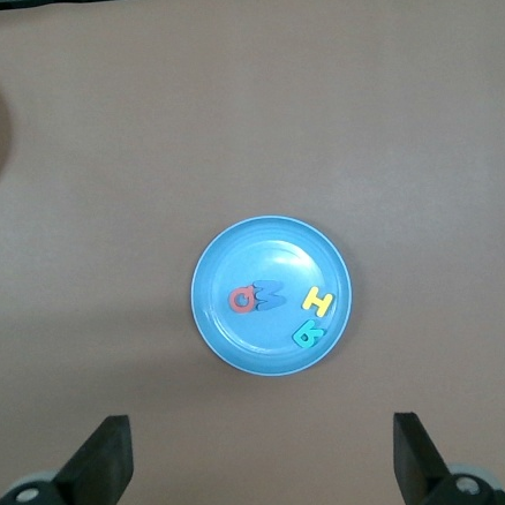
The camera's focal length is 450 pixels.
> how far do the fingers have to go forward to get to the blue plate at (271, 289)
~0.400 m
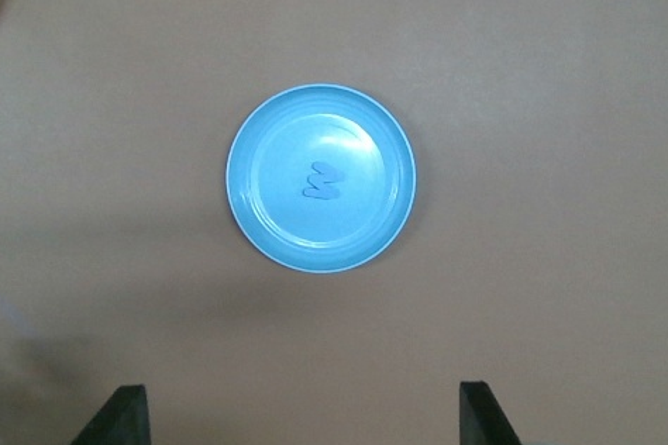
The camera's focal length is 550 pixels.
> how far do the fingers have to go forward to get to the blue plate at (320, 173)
~0.427 m
